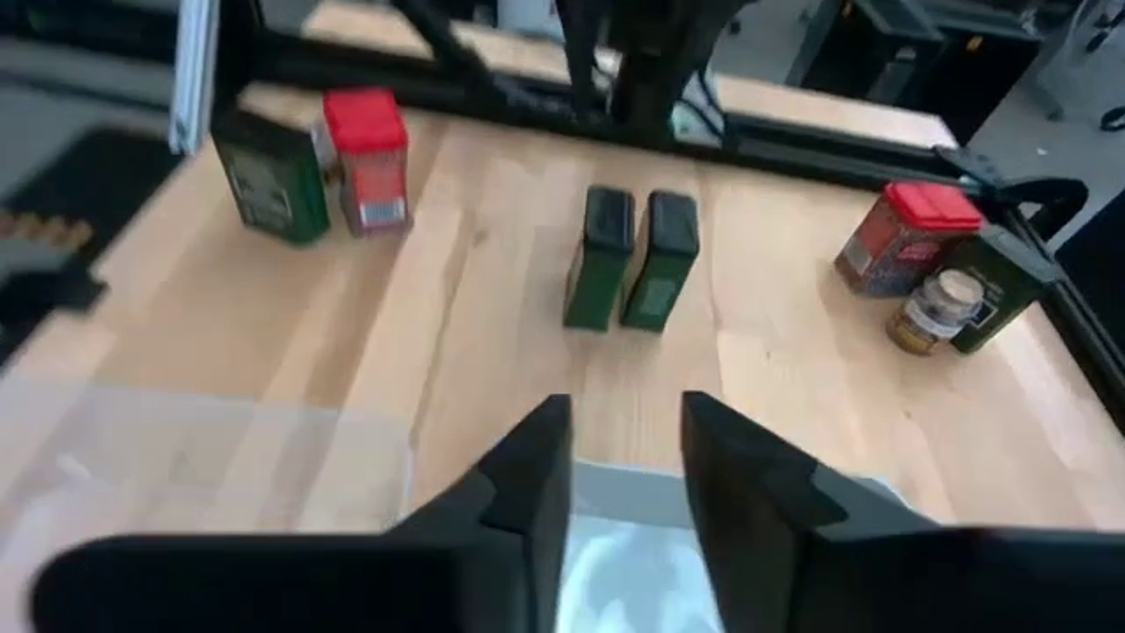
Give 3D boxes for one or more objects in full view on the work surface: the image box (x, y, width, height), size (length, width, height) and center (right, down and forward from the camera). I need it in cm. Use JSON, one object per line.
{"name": "green tin", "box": [564, 186, 71, 145], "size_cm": [5.2, 3.2, 8.3], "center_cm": [2.0, -3.3, 37.6]}
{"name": "green tin", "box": [621, 190, 79, 142], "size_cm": [5.2, 3.5, 8.2], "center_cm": [6.0, -3.1, 38.3]}

